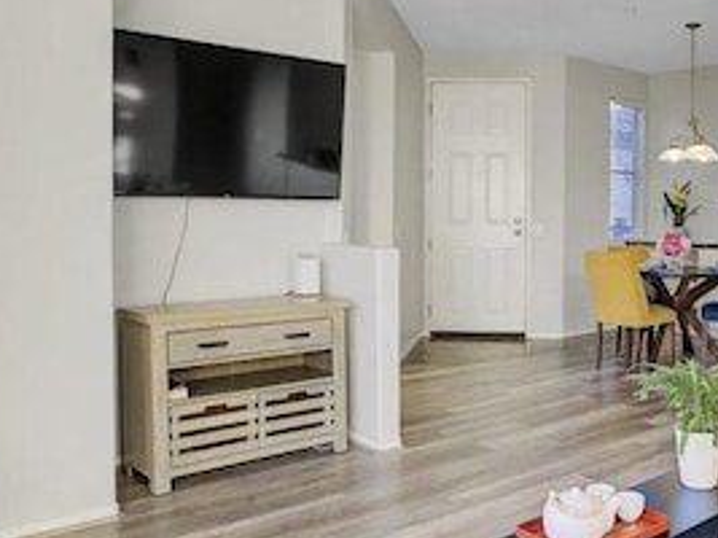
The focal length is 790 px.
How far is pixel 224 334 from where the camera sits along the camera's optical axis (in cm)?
353

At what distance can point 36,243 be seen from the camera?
3.03 metres

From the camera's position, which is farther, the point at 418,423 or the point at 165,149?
the point at 418,423

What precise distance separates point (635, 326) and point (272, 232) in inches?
109

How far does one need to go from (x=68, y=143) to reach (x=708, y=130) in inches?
234

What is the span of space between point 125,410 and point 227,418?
46 centimetres

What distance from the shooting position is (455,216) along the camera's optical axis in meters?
7.14

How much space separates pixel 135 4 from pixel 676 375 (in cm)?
288

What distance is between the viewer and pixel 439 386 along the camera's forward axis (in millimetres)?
5176

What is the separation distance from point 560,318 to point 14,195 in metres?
5.11

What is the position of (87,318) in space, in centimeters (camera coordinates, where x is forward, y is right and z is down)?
(315, -95, 17)

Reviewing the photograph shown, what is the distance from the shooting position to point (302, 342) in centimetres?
372

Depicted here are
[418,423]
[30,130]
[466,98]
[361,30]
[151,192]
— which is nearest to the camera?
[30,130]

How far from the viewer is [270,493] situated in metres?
3.34

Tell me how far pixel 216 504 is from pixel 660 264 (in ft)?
11.9

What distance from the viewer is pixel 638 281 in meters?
5.32

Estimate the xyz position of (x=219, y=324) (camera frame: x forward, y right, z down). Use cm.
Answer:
(349, -55, 22)

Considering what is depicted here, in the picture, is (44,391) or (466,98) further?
(466,98)

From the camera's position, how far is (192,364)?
11.5 ft

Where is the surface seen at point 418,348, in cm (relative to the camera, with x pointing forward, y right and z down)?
(661, 53, 65)

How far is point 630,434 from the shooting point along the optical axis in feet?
12.7

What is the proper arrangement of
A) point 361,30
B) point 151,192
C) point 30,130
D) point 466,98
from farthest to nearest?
point 466,98 > point 361,30 > point 151,192 > point 30,130

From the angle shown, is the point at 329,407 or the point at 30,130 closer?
the point at 30,130
